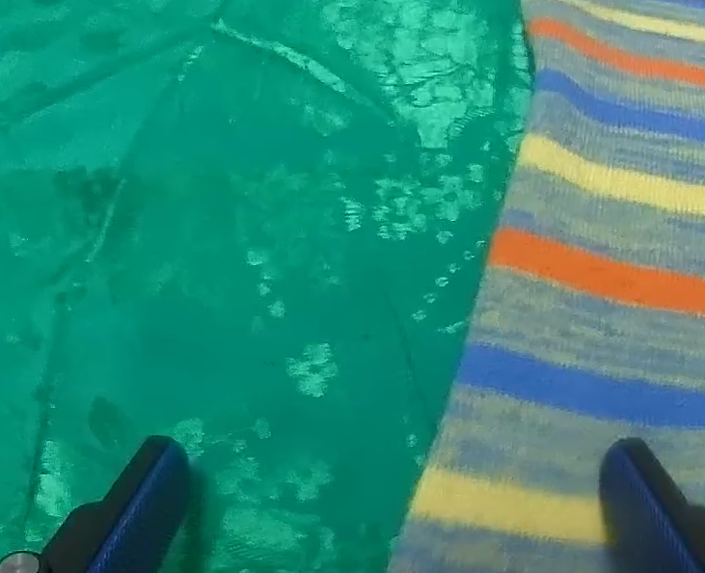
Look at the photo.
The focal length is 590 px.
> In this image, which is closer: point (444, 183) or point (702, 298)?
point (702, 298)
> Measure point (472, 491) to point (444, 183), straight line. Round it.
3 in
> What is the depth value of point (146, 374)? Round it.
5 in
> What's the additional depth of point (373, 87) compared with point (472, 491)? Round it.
3 in
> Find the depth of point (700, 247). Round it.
5 in
